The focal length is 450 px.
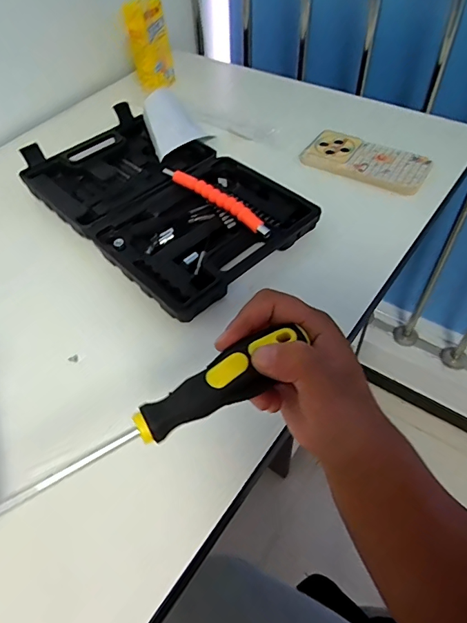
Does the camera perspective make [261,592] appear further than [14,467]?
Yes

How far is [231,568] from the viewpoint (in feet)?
1.616

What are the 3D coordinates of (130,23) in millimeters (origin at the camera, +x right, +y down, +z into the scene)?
(-162, -452, 695)

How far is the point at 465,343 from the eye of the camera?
3.562 ft

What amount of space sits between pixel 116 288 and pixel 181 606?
341 millimetres

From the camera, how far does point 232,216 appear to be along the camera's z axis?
1.640ft

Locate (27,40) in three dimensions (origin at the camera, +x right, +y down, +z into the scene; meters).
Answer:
(-0.409, -0.536, 0.870)

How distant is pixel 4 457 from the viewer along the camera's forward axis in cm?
38.0

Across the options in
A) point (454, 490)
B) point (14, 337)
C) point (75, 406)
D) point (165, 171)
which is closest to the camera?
point (75, 406)

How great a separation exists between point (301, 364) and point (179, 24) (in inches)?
36.02

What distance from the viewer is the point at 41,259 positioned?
0.529 meters

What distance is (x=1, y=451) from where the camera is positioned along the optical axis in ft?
1.258

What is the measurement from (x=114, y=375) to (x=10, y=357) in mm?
113

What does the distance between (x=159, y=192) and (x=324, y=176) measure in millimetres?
225

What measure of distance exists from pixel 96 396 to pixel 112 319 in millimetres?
85

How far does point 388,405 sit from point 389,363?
125 mm

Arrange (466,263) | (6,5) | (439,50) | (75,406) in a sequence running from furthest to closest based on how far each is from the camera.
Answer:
(466,263)
(6,5)
(439,50)
(75,406)

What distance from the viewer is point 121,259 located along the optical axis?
1.512 ft

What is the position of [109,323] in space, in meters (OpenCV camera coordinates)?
(-0.131, 0.013, 0.465)

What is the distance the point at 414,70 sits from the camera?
773 mm

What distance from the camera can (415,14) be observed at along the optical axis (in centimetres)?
69.8

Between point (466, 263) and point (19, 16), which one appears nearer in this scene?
point (19, 16)

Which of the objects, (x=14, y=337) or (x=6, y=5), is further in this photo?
(x=6, y=5)
